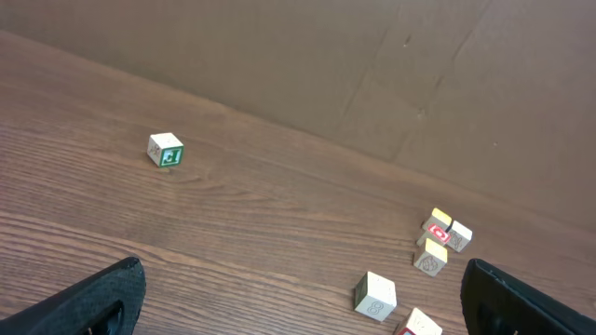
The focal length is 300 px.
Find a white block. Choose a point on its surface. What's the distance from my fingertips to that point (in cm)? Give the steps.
Where the fingertips would meet: pixel (295, 275), depth ~ 9.5 cm
White block: pixel (374, 297), depth ~ 28.6 cm
Ahead = object depth - fingertip depth = 28.6 - 9.5 = 19.1 cm
Right of the fingertips ~ 7.3 cm
Down from the fingertips ~ 8.9 cm
Straight-line distance = sqrt(ahead**2 + right**2 + down**2) = sqrt(19.1**2 + 7.3**2 + 8.9**2) = 22.3 cm
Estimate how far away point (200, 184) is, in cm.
37.2
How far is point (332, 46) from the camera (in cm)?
55.3
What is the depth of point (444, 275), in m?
0.40
